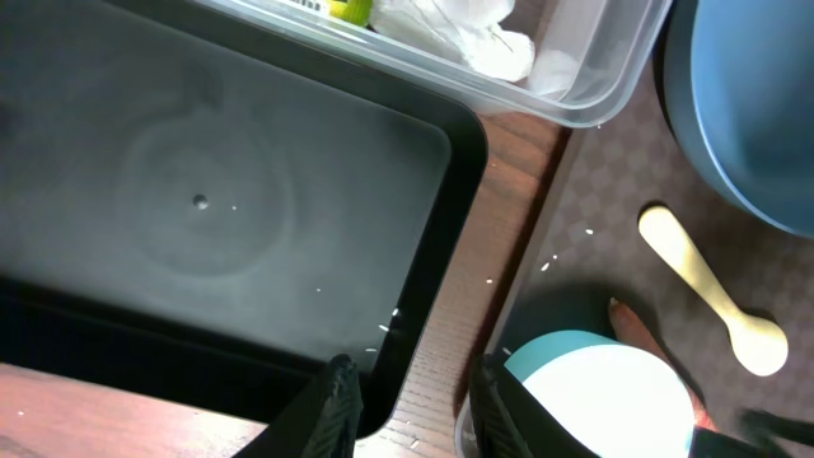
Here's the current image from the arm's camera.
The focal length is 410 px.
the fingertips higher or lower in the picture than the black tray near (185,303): Lower
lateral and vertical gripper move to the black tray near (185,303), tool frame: 5 inches left / 3 inches down
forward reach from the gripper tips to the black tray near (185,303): 5 inches
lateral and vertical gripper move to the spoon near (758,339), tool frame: 9 inches right / 5 inches down
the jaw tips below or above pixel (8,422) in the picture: Above
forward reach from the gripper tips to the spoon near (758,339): 6 inches
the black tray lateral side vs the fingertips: Left
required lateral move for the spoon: Right
